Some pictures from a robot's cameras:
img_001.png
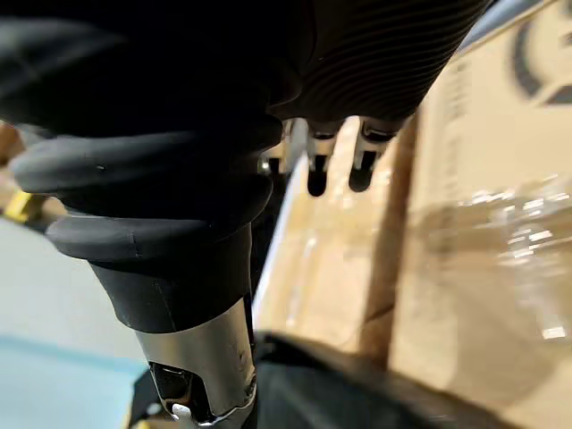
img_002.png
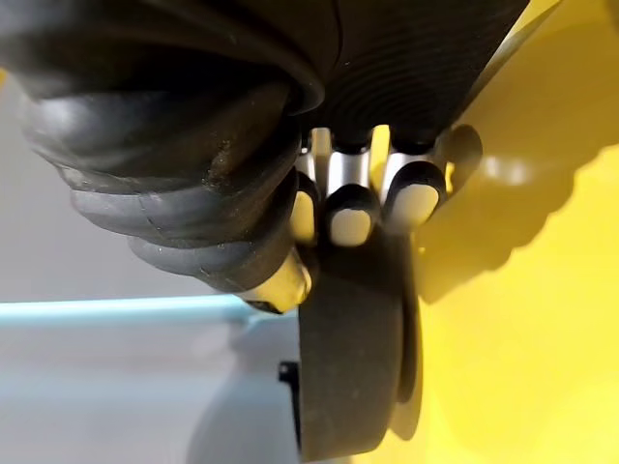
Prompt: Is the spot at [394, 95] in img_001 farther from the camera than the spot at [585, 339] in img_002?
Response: no

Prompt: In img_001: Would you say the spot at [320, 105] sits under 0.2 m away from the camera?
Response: yes

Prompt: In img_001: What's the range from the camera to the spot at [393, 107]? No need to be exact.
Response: 0.09 m

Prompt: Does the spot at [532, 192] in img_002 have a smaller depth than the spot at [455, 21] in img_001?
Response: no

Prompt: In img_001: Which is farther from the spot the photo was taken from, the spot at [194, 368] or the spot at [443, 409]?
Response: the spot at [443, 409]

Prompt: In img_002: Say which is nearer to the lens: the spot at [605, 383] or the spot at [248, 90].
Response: the spot at [248, 90]

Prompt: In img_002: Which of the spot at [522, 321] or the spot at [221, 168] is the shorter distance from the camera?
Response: the spot at [221, 168]

